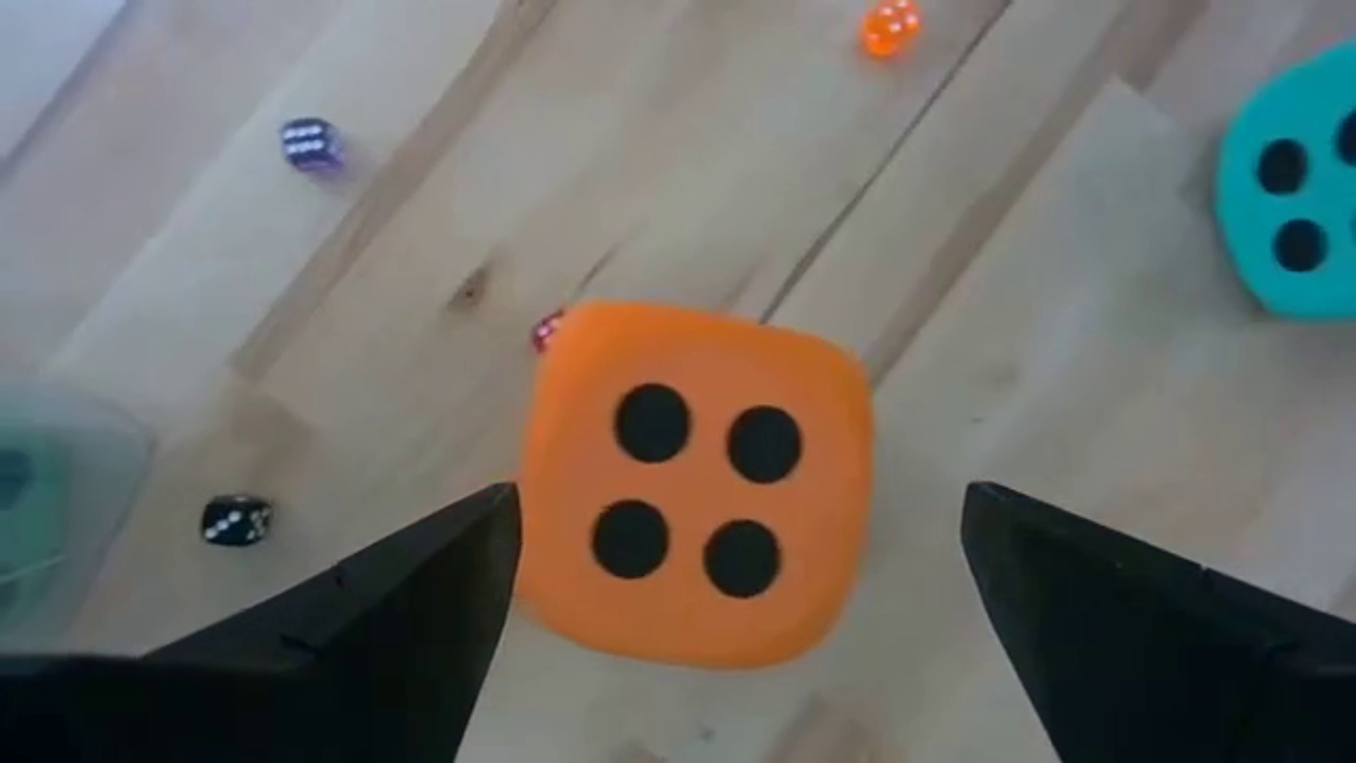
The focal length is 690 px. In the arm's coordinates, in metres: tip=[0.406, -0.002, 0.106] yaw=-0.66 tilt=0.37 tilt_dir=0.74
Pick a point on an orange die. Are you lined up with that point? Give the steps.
Orange die: pixel (696, 486)
Spot straight below the gripper: (719, 477)
Gap right in the picture ≈ -0.005 m
Gap up in the picture ≈ -0.001 m
Picture right, in the arm's axes = (cos(yaw), sin(yaw)) = (cos(-0.66), sin(-0.66)) = (0.790, -0.613)
Picture up, in the arm's axes = (-sin(yaw), cos(yaw)) = (0.613, 0.790)
Move = gap right · picture right + gap up · picture up = -0.005 · (0.790, -0.613) + (-0.001) · (0.613, 0.790) = (-0.005, 0.002) m
Goal = tip + move = (0.406, -0.002) + (-0.005, 0.002) = (0.401, 0.000) m
Length of the move = √((-0.005)² + 0.002²) = 0.005 m
Lined up (within 0.02 m)? 0.005 < 0.02, so yes
